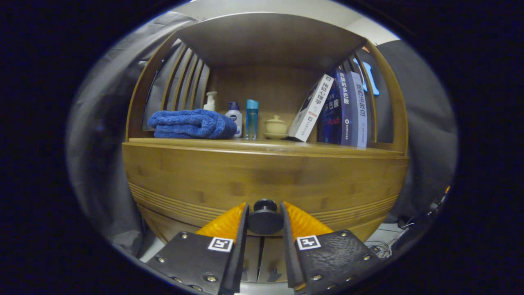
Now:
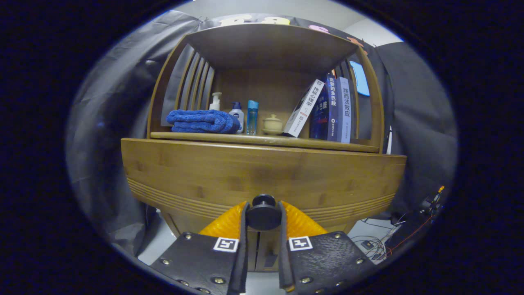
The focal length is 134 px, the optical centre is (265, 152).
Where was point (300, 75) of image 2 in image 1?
[305, 72]
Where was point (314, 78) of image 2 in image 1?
[321, 73]
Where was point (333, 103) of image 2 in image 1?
[346, 101]
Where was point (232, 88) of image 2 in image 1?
[229, 87]
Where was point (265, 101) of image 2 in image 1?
[266, 100]
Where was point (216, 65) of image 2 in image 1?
[211, 63]
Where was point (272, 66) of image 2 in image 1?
[274, 62]
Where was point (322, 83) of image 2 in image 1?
[332, 79]
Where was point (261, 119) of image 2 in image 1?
[262, 121]
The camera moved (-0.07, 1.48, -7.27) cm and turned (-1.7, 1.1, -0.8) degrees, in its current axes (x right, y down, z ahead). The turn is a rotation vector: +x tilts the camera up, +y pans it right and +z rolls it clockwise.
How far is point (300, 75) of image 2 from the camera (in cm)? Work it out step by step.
Match in image 1: (305, 72)
Lens distortion: too large to triangulate
Estimated depth ≈ 54.1 cm
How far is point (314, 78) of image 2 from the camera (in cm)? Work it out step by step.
Match in image 1: (321, 73)
Lens distortion: too large to triangulate
Estimated depth ≈ 54.2 cm
